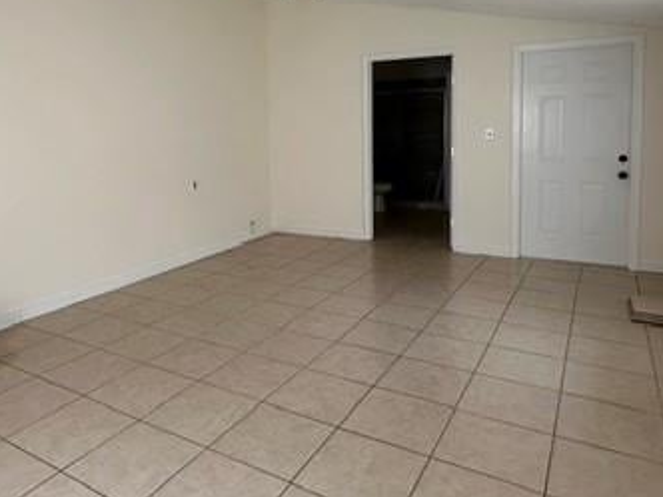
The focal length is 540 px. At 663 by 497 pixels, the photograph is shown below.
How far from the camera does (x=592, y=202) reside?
5.02 m

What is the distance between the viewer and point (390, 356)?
323cm

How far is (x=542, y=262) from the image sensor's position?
522 cm

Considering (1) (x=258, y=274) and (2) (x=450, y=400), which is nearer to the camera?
(2) (x=450, y=400)

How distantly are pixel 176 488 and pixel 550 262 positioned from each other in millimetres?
4094

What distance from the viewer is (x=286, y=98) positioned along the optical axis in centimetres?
593

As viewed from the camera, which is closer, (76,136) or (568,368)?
(568,368)

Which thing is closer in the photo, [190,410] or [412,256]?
[190,410]

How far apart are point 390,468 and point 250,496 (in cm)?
55

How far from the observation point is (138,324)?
361 cm

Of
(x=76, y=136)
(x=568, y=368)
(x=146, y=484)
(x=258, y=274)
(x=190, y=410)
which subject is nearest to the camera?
(x=146, y=484)

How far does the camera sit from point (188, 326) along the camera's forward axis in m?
3.60

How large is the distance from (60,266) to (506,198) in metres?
3.95

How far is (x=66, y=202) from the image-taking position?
3788mm

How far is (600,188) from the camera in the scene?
4965 mm

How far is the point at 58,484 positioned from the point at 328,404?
1.19 metres

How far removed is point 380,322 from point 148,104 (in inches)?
103

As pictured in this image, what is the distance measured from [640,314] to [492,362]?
51.2 inches

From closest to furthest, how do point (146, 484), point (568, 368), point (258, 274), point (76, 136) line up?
point (146, 484)
point (568, 368)
point (76, 136)
point (258, 274)

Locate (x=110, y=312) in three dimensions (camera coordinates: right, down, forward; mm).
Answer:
(-1585, 434, 3806)

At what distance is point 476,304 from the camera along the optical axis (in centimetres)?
410

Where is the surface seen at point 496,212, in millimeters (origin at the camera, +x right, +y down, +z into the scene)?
(1550, -390, 5349)

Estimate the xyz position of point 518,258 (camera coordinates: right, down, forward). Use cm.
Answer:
(172, 4, 534)
